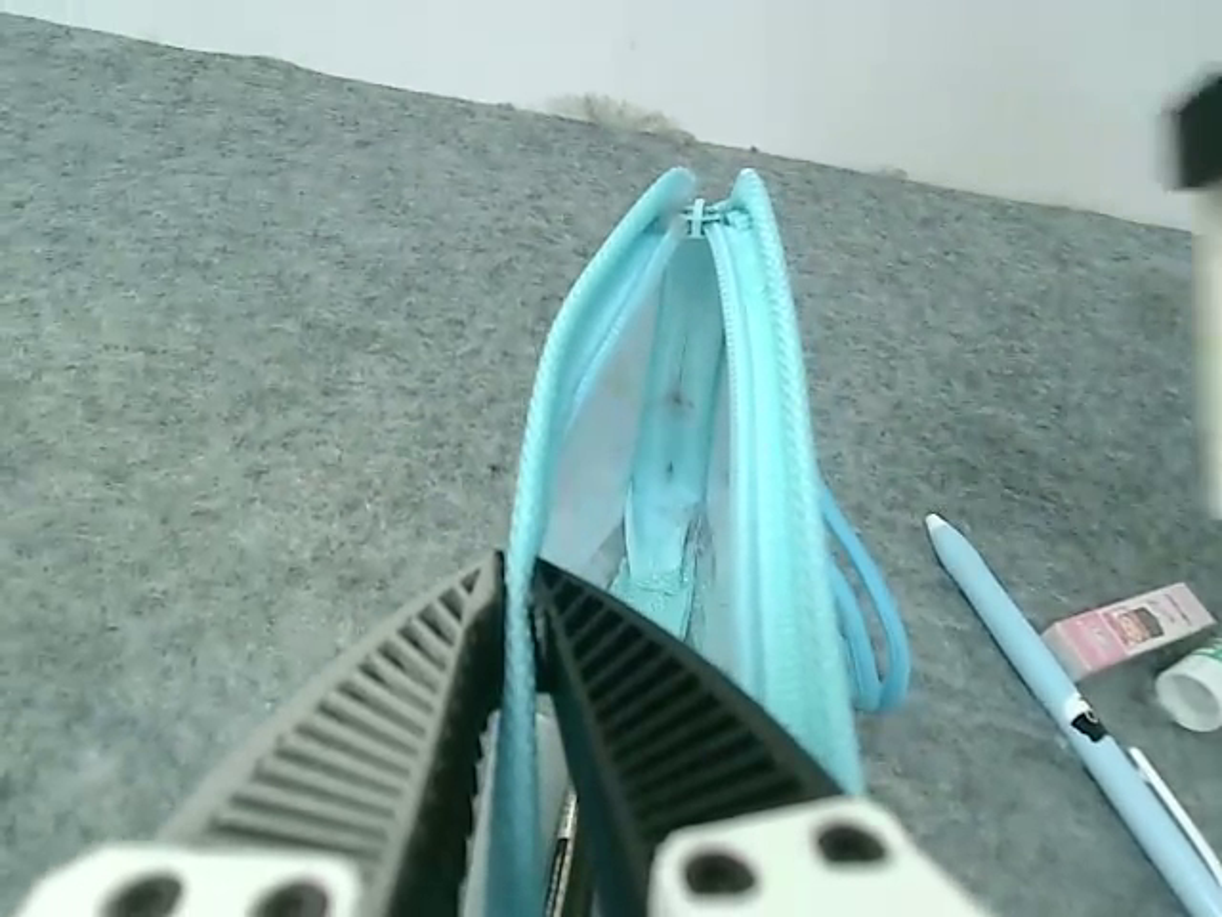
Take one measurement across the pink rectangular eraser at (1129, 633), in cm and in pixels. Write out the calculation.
Actual size ≈ 2.2 cm
Edges: (1117, 602), (1138, 654)
Size in pixels = √((1138 − 1117)² + (654 − 602)²) = 56 px
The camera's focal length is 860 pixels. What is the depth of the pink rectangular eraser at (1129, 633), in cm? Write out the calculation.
Depth = focal length × actual size / size in pixels = 860 × 2.2 / 56 = 33.8 cm
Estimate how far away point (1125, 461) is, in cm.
44.8
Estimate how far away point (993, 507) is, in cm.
41.3
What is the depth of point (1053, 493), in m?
0.42
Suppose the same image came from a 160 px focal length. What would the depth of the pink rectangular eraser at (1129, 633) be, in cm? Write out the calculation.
Depth = focal length × actual size / size in pixels = 160 × 2.2 / 56 = 6.3 cm
